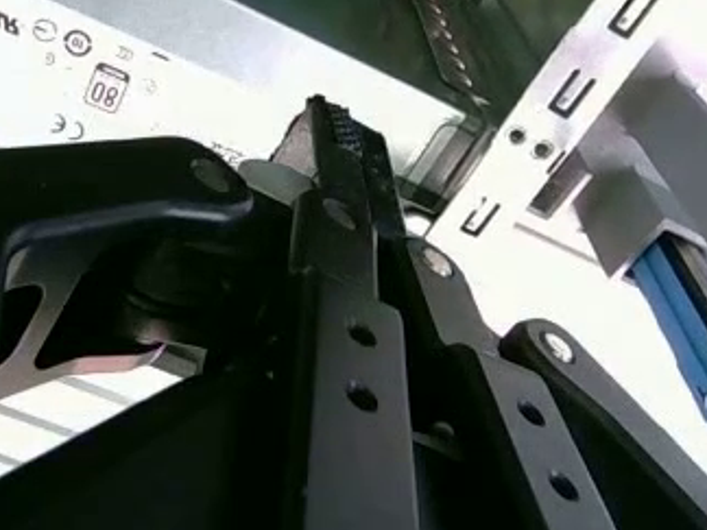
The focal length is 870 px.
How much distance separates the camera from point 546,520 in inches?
3.08

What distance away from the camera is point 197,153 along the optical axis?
0.114m

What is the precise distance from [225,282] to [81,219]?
0.079 ft

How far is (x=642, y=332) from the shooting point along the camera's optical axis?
1.545ft

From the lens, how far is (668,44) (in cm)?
37.0

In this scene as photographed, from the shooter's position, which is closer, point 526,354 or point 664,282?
point 526,354

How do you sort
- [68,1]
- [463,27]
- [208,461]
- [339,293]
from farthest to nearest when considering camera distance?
[463,27] → [68,1] → [339,293] → [208,461]

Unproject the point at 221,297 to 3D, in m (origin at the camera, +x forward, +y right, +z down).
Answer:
(0.111, -0.017, 0.004)

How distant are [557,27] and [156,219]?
0.167 m

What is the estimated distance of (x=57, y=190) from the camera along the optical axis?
9.3 cm

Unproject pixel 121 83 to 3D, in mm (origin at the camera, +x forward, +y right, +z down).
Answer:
(204, -57, -44)

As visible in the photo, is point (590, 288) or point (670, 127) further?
point (590, 288)

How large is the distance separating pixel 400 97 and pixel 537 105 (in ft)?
0.107

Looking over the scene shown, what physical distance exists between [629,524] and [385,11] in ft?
0.594

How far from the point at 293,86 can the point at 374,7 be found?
0.055 meters

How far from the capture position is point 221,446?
3.17 inches

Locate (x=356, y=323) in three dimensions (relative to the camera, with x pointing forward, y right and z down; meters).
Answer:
(0.096, 0.000, 0.006)

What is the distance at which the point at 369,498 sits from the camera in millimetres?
72

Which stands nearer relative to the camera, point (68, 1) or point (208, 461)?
point (208, 461)

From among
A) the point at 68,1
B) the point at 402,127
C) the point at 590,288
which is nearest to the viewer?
the point at 68,1

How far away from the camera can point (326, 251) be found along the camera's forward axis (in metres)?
0.111

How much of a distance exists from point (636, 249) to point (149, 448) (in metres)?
0.337

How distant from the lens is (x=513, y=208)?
0.216m
